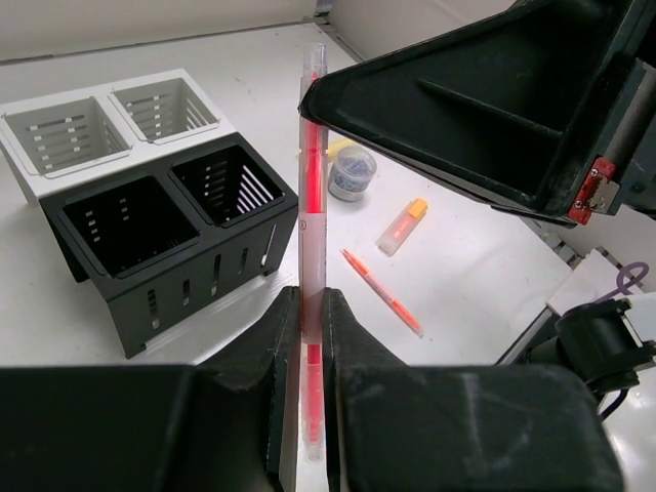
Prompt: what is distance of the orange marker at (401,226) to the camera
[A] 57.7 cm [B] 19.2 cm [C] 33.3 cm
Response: [A]

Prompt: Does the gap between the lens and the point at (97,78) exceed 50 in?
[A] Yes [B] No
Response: [B]

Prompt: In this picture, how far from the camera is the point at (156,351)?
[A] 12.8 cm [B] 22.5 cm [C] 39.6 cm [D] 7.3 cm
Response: [C]

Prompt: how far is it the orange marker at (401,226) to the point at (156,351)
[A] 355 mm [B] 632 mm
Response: [A]

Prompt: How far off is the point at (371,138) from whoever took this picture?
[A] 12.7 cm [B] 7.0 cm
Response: [A]

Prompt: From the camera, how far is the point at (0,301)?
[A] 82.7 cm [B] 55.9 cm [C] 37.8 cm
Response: [C]

